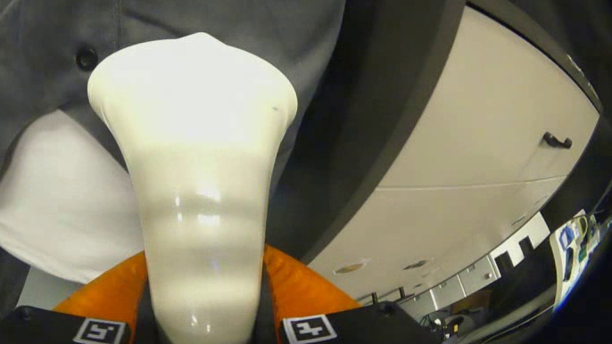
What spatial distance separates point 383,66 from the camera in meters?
0.181

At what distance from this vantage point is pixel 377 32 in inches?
6.92

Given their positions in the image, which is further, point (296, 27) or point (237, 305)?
point (296, 27)

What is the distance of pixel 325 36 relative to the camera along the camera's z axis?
0.572 feet

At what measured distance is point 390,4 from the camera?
0.525 feet

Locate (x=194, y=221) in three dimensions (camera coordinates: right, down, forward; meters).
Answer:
(-0.035, 0.019, 0.089)

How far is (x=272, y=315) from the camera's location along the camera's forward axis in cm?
9.0

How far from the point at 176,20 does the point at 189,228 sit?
0.459 feet

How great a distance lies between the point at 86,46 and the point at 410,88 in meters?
0.206

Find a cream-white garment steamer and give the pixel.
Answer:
(194, 156)

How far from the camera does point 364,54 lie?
190 mm

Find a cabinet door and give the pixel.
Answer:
(487,112)

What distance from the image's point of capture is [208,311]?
0.271 ft

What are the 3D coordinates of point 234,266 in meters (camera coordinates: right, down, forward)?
(-0.022, 0.038, 0.093)

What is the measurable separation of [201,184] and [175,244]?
0.026m

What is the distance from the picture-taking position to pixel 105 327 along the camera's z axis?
5.9cm

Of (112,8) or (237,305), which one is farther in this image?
(112,8)
